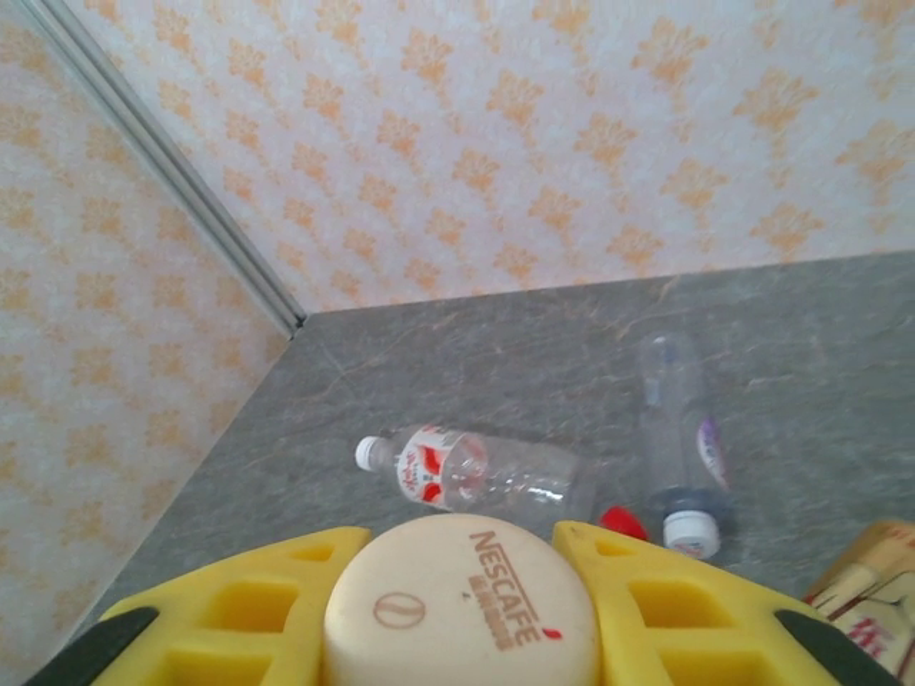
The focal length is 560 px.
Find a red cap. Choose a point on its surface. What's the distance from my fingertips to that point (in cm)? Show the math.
Where the fingertips would meet: pixel (465, 548), depth ~ 9.3 cm
Red cap: pixel (618, 518), depth ~ 37.2 cm
Ahead = object depth - fingertip depth = 37.2 - 9.3 = 27.9 cm
Right of the fingertips ~ 10.3 cm
Down from the fingertips ~ 8.5 cm
Total distance = sqrt(ahead**2 + right**2 + down**2) = sqrt(27.9**2 + 10.3**2 + 8.5**2) = 30.9 cm
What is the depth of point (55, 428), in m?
0.650
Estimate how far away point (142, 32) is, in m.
0.641
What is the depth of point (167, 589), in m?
0.068
